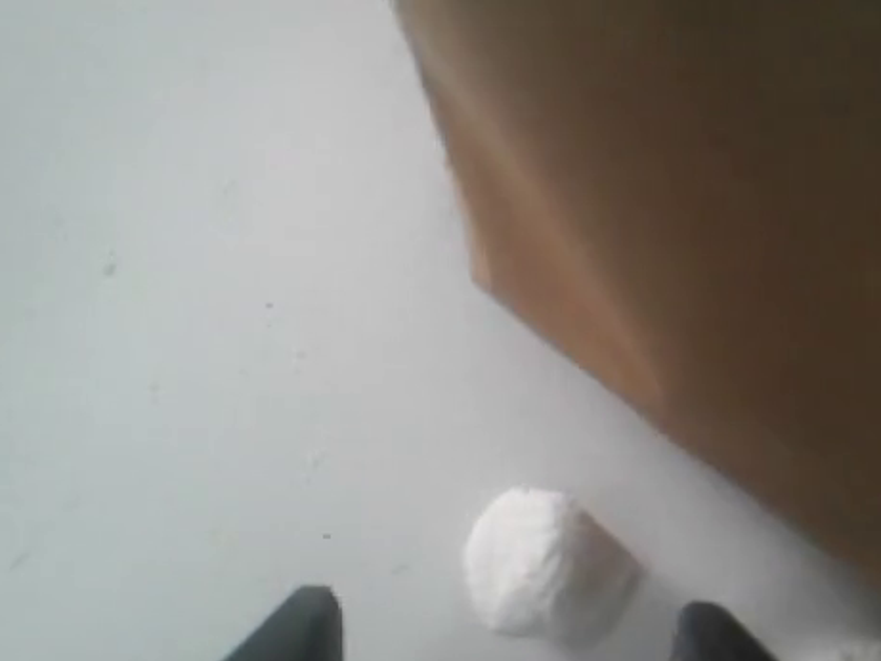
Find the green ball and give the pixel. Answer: not in this picture
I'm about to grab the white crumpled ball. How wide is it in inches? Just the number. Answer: 1.0
